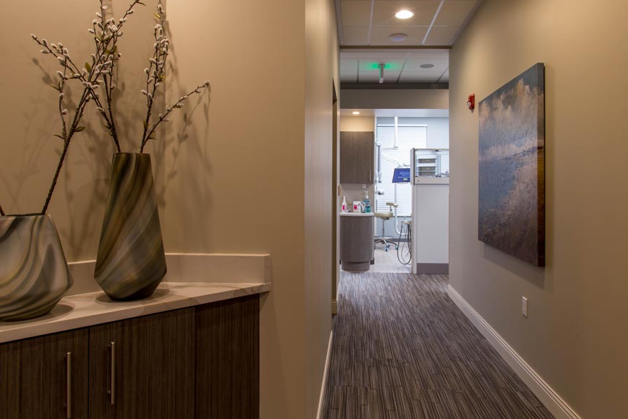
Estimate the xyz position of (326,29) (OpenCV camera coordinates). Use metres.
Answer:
(0.07, -1.02, 2.32)

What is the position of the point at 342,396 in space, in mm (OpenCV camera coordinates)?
(152, 1013, 2204)

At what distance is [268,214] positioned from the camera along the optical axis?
138cm

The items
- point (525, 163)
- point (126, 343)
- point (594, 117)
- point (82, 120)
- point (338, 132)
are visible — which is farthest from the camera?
point (338, 132)

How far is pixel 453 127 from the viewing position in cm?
399

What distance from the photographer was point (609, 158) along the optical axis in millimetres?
1602

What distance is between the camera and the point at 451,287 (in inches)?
165

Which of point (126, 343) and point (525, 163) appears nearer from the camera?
point (126, 343)

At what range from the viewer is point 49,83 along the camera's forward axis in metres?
1.21

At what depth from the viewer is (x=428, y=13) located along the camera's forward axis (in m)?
3.37

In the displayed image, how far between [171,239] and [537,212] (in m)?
1.81

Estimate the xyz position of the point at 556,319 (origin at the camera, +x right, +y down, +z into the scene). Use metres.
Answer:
(1.20, 0.55, 2.01)

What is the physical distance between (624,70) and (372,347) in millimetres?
2174

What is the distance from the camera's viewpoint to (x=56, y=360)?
3.13 feet

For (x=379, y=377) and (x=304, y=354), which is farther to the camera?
(x=379, y=377)

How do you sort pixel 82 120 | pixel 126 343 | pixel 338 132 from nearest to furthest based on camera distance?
pixel 126 343, pixel 82 120, pixel 338 132

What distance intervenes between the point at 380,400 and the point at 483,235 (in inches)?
57.3

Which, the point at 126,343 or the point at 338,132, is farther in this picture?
the point at 338,132

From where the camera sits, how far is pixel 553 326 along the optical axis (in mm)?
2041

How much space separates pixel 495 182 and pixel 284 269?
1924 mm

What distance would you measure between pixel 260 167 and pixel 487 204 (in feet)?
6.74

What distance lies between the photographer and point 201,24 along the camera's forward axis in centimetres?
140

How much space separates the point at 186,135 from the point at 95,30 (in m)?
0.41
